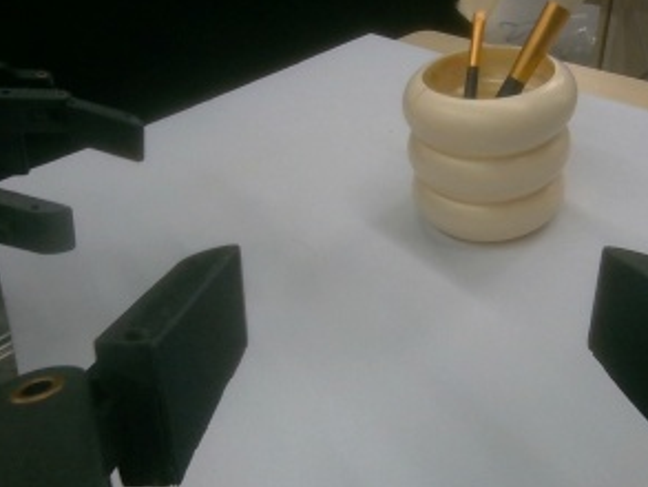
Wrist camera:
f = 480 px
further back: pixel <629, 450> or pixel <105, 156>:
pixel <105, 156>
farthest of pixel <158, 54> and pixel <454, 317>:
pixel <158, 54>
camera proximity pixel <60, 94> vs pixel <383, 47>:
pixel <60, 94>
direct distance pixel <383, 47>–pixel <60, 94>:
438 millimeters
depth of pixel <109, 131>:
266 millimeters
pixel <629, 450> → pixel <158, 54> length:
855 millimeters
